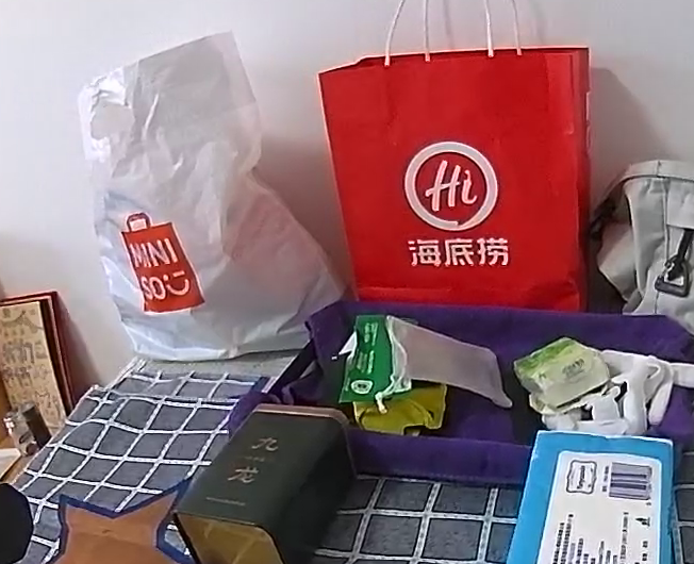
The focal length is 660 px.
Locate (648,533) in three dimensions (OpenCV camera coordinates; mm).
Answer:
(160, 132, 304)

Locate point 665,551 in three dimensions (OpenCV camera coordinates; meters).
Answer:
(0.164, 0.138, 0.291)

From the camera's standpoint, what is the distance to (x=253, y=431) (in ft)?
1.52

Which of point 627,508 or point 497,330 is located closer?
point 627,508

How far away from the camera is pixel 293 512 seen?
1.292ft

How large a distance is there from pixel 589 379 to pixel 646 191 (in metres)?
0.20

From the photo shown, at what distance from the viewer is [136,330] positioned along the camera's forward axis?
0.72 m

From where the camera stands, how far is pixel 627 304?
2.012 ft

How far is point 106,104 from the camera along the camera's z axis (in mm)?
581

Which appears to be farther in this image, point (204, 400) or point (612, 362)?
point (204, 400)

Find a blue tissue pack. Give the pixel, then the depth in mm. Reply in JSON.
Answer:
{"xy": [591, 553], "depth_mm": 301}

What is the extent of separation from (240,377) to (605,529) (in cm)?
42.3

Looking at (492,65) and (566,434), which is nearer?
(566,434)

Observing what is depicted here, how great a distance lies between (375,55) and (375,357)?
348mm

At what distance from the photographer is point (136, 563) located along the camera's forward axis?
443 millimetres

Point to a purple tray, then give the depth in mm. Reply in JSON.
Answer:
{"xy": [452, 458], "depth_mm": 444}

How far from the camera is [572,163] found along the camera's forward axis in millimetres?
549

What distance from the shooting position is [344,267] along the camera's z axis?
763mm

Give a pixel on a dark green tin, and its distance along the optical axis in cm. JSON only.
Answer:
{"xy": [266, 495], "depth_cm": 39.3}

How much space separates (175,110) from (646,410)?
1.551 feet
